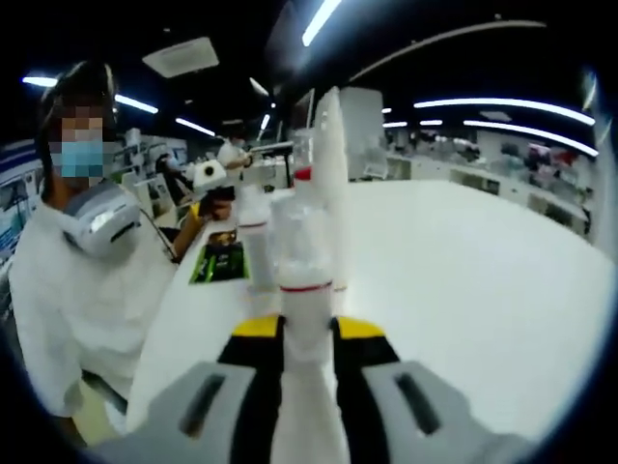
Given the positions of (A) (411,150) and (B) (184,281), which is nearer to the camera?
(B) (184,281)

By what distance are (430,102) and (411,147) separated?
1359 mm

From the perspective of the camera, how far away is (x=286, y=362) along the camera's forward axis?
0.132 meters

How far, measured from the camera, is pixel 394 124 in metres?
4.209

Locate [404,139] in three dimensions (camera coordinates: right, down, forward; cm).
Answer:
(241.0, -222.1, 427.2)

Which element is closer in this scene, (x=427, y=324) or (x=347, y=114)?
(x=427, y=324)

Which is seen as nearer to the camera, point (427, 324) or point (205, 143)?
point (427, 324)

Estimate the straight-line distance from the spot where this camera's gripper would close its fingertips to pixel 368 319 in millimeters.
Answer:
70

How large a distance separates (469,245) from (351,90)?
16.185ft

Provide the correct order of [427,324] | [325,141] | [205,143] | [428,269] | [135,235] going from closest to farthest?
[325,141], [427,324], [428,269], [135,235], [205,143]

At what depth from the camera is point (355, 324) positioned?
9.9cm

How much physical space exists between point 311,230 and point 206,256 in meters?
0.265

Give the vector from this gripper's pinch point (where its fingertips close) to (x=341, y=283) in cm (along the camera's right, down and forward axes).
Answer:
(1.7, -0.9, 3.7)

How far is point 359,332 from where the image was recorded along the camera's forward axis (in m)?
0.092

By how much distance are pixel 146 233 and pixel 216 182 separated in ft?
0.792

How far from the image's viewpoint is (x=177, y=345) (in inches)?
5.41

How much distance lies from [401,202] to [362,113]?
178.30 inches

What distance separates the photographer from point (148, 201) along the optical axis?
296.1cm

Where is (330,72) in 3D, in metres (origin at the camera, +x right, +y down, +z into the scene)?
(0.505, -3.336, 3.368)

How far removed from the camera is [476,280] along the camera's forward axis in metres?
0.189

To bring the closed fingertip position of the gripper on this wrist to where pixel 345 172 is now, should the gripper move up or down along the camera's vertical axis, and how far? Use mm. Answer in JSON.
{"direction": "up", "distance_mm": 93}

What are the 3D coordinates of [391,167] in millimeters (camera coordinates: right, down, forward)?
(1428, -1038, 3110)

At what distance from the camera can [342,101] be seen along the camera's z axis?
3984mm

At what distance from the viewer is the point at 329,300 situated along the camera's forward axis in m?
0.106

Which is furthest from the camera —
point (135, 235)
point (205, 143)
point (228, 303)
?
point (205, 143)

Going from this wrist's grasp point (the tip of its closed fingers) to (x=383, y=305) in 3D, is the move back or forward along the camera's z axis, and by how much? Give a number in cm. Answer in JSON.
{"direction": "forward", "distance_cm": 5.7}

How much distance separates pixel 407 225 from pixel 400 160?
3141 millimetres
